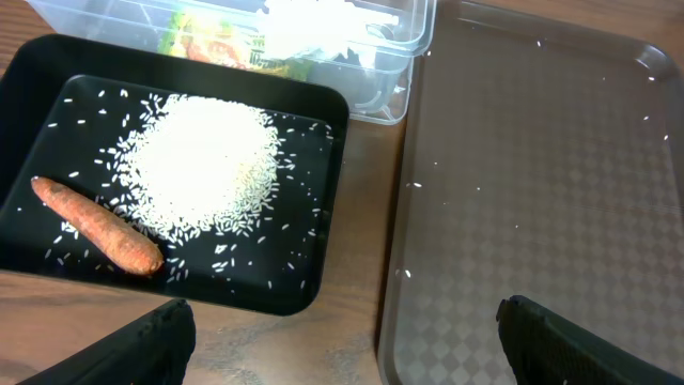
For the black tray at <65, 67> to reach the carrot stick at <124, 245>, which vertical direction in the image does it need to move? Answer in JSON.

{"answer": "down"}

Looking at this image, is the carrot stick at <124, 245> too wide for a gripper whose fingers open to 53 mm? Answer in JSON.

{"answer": false}

